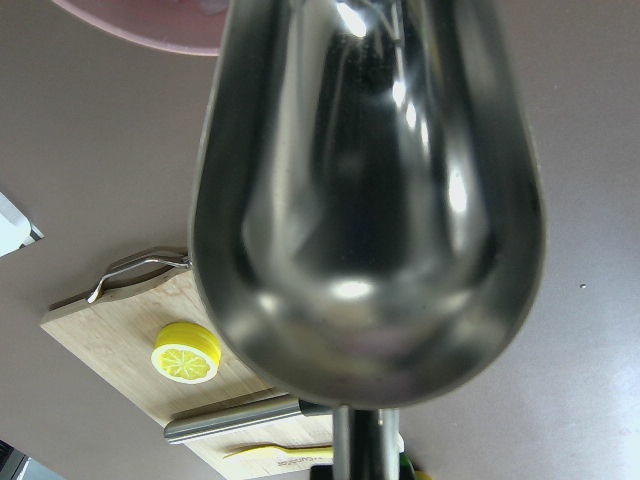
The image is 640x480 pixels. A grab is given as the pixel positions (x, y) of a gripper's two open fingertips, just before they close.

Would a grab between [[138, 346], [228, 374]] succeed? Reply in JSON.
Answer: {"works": true}

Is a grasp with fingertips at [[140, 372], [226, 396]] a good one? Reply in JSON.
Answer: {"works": false, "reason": "misses"}

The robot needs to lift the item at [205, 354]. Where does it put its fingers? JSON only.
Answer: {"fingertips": [[145, 335], [231, 361]]}

